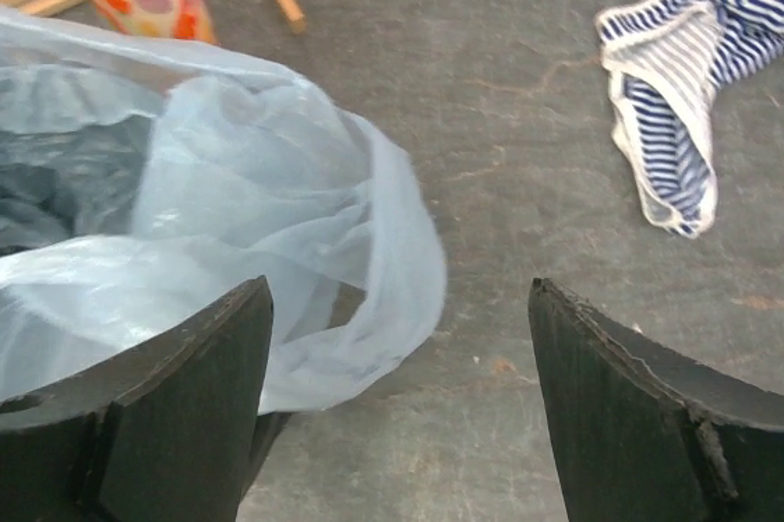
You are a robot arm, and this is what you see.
Which side would I find the trash bag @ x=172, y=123 on relative to my fingers, left or right?
Left
how far is the trash bag in front of gripper along the direction its pointing
4.0 inches
